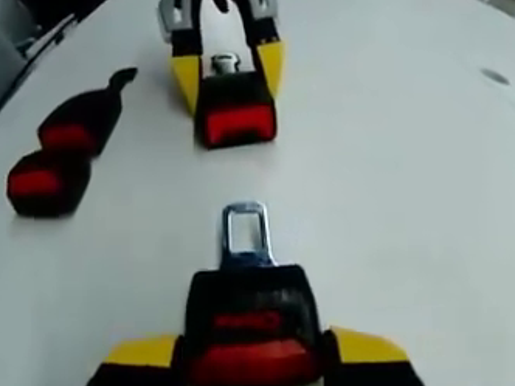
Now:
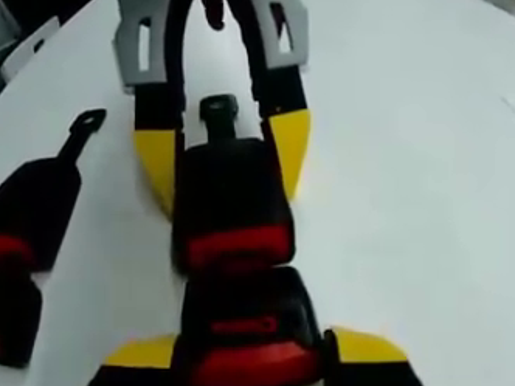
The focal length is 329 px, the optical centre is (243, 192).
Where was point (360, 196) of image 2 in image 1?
[328, 109]
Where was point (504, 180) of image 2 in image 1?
[452, 108]
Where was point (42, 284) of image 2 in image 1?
[92, 162]
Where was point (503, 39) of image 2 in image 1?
[480, 25]
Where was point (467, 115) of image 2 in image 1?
[426, 70]
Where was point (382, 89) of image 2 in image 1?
[355, 52]
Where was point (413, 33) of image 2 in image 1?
[391, 18]
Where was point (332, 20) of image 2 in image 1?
[321, 9]
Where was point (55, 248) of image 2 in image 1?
[104, 141]
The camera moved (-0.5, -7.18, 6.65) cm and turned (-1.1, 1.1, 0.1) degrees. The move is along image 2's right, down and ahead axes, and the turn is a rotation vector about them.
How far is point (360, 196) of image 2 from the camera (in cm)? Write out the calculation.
In image 1: (328, 109)
Lens distortion: too large to triangulate
Depth ≈ 17.9 cm
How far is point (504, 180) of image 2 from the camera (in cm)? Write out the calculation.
In image 1: (452, 108)
Lens distortion: too large to triangulate
Depth ≈ 18.1 cm
